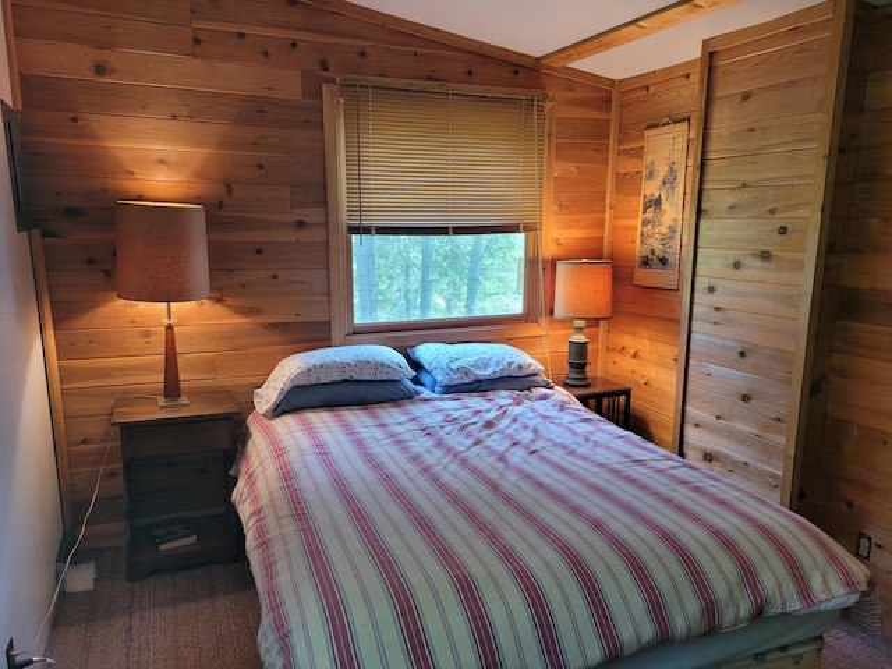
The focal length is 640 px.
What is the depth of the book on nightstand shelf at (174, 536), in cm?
272.1
